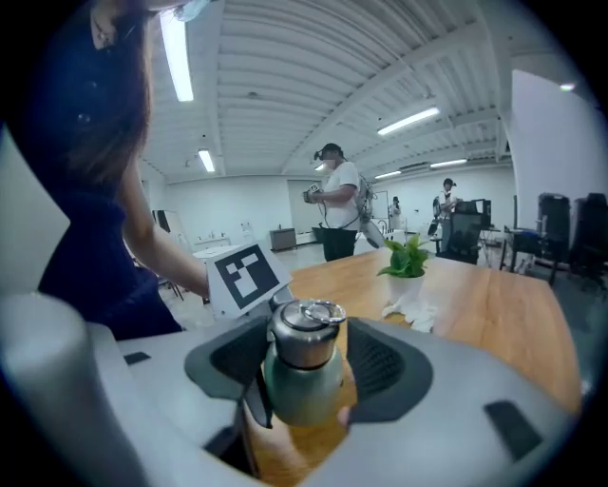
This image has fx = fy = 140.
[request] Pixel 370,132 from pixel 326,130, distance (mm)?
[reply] Around 1037 millimetres.
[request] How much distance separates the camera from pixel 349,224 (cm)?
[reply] Around 110 centimetres.
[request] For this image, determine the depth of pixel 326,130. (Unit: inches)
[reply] Around 89 inches.
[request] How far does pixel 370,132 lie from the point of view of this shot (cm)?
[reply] Around 244 centimetres.
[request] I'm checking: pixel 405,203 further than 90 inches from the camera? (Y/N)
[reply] Y.
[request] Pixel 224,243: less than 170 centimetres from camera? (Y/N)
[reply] N.
